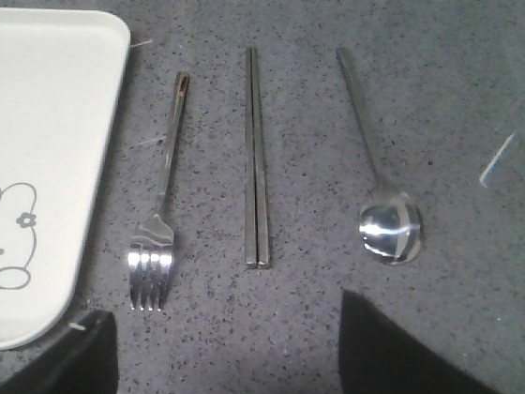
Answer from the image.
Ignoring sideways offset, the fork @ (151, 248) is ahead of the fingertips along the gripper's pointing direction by 0.14 m.
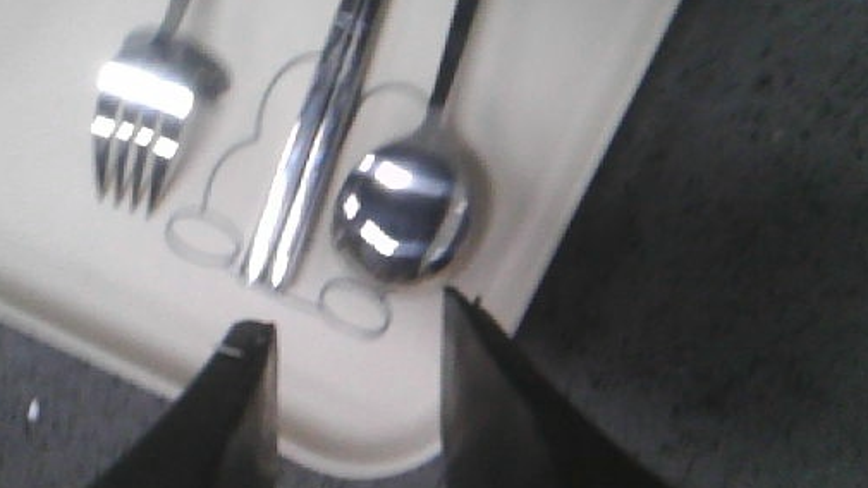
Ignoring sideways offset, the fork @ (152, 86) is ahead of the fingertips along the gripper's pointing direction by 0.12 m.
